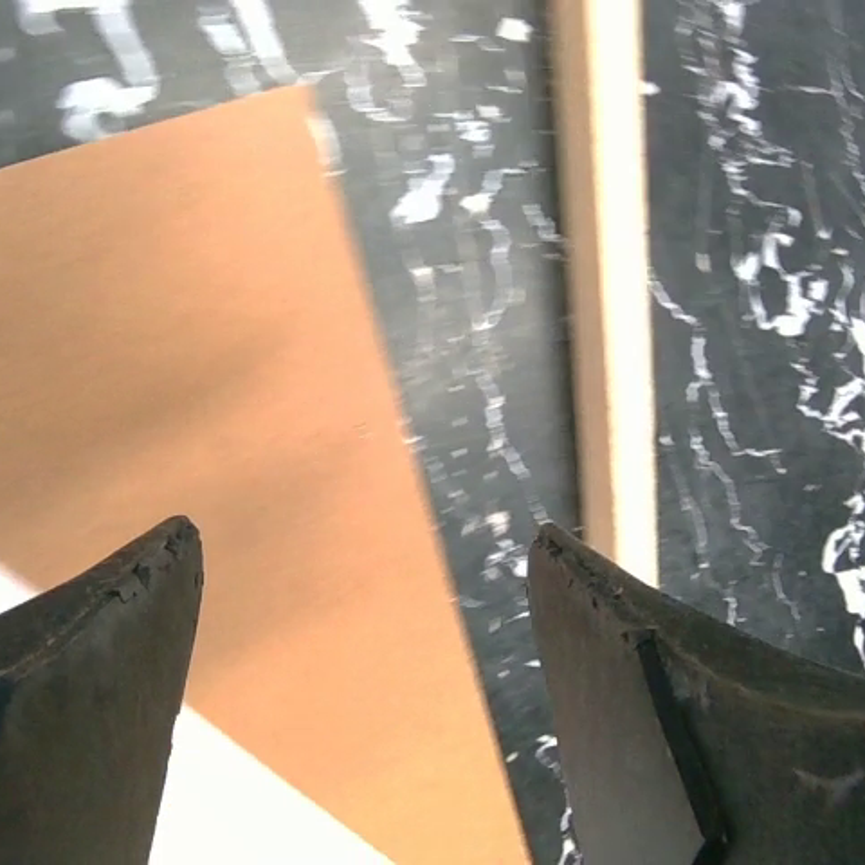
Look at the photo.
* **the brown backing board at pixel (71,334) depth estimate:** 20.8cm.
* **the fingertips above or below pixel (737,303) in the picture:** Below.
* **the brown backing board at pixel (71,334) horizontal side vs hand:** Left.
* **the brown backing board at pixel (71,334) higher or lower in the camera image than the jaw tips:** Higher.
